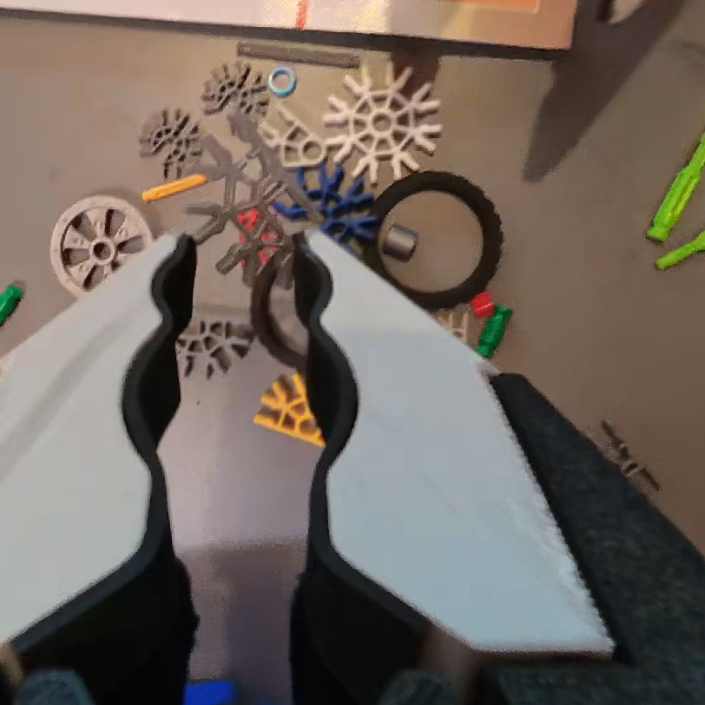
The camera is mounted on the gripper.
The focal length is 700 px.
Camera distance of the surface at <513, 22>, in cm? 21.9
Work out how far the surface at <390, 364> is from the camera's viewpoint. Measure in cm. 9.9
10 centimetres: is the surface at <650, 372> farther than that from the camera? Yes.
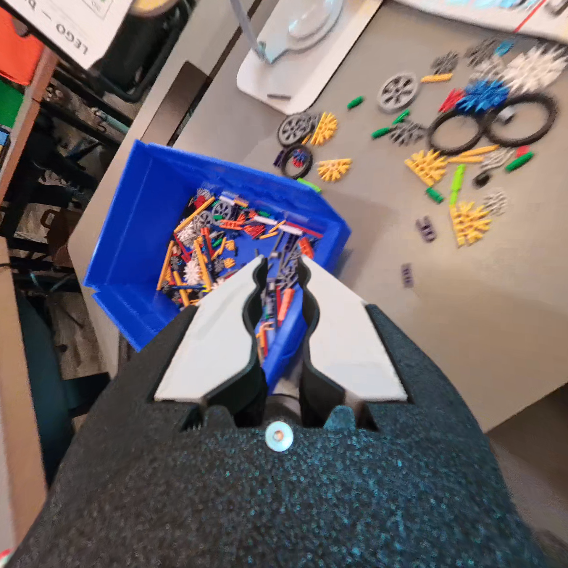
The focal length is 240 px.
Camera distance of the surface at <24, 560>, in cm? 3.9
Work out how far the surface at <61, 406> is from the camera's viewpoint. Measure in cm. 40.0
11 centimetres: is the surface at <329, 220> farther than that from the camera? Yes.
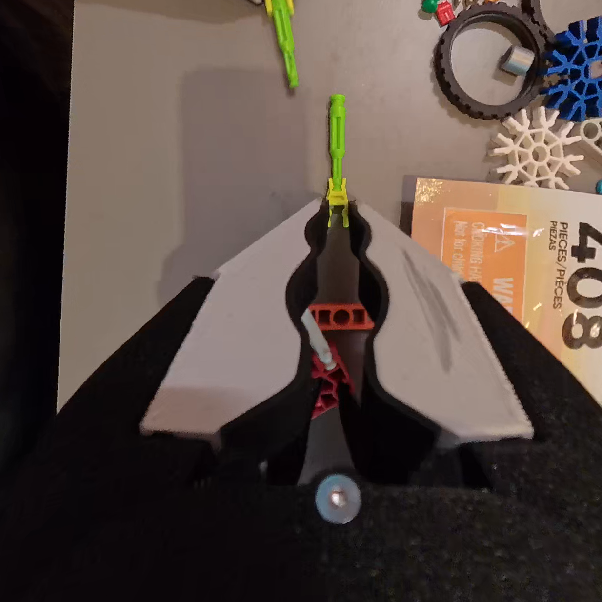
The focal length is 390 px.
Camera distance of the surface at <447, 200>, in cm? 13.8
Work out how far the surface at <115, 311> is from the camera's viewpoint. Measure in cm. 16.2
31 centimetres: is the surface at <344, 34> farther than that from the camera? No.
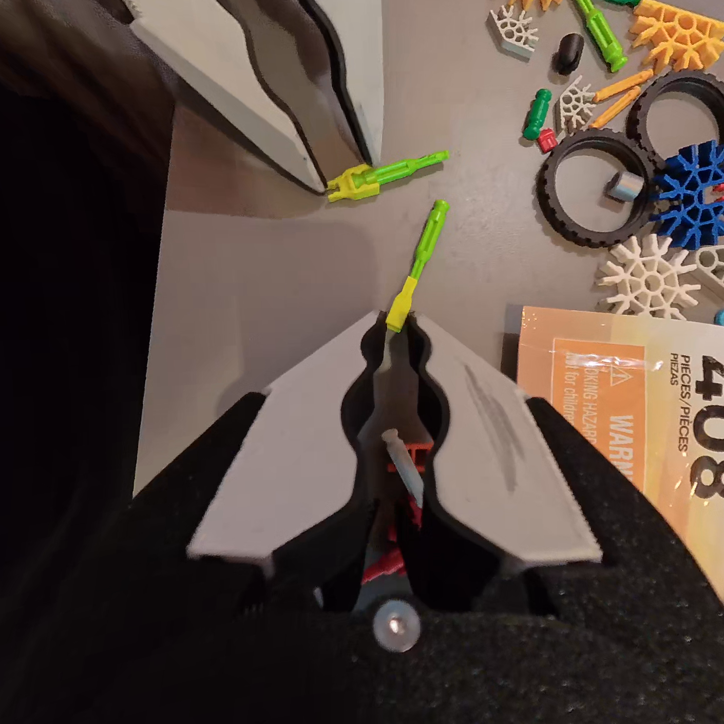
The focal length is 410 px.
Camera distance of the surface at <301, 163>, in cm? 14.0
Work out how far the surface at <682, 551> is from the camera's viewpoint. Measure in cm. 6.0
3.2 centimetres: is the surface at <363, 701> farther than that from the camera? Yes.
